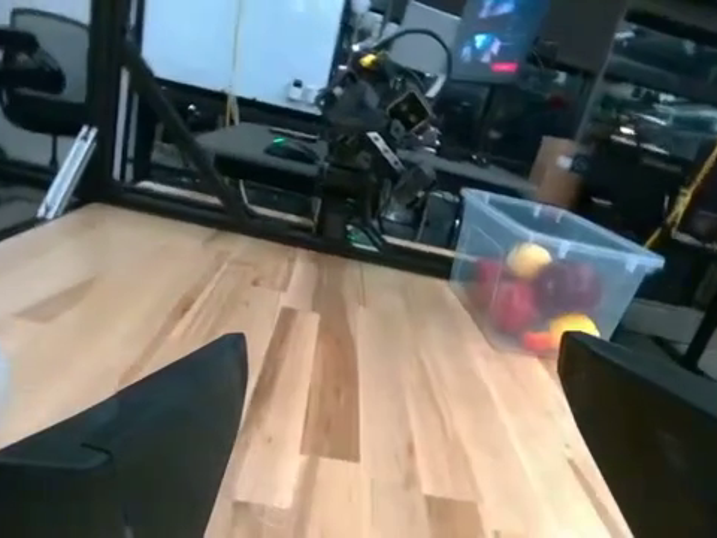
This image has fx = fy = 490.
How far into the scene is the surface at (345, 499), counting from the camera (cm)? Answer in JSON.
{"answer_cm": 30.9}
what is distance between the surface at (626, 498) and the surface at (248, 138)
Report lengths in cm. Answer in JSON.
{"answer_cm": 129.0}
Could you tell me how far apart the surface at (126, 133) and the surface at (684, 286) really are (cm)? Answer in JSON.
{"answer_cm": 400.0}
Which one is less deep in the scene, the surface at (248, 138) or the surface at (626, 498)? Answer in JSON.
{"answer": "surface at (626, 498)"}
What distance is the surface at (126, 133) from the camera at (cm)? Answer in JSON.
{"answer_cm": 72.9}
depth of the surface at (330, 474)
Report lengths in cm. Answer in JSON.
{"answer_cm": 32.7}
